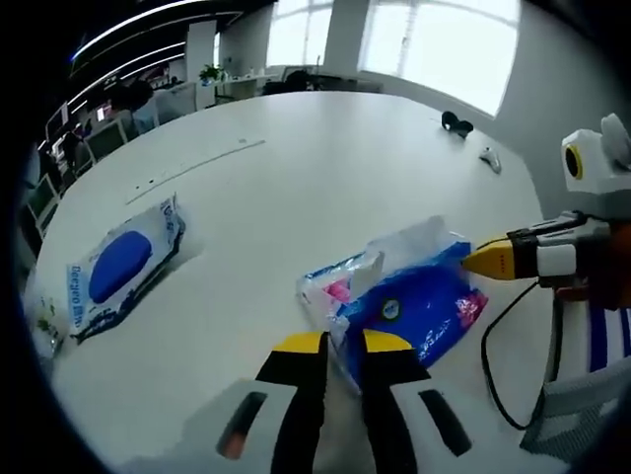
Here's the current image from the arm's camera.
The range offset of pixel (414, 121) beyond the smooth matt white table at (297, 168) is 36.7 centimeters.
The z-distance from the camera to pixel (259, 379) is 6.4 centimeters.
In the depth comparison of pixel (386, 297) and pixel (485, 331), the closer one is pixel (386, 297).
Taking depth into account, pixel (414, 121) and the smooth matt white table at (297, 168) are 62.1 centimeters apart.
